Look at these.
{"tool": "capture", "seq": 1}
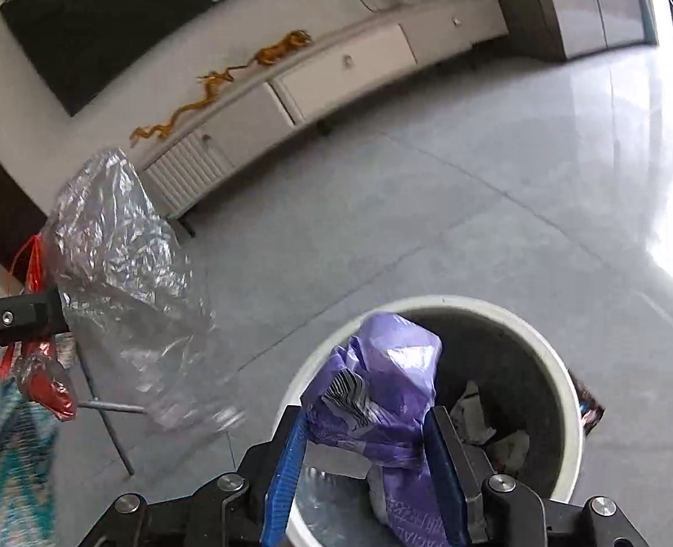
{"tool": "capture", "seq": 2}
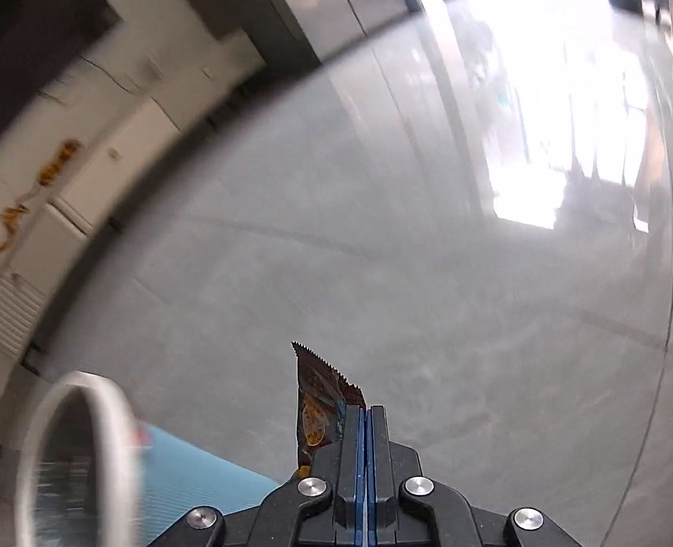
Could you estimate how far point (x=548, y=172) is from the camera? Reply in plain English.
Close to 0.497 m.
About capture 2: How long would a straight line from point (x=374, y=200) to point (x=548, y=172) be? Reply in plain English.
I get 0.312 m.
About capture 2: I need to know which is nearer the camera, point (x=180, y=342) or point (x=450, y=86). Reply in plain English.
Point (x=180, y=342) is nearer.
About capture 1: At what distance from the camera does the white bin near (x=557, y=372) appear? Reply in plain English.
That's 0.217 m.
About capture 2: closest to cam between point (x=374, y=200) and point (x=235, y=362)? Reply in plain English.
Point (x=235, y=362), it seems.
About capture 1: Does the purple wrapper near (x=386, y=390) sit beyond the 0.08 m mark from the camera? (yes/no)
Yes
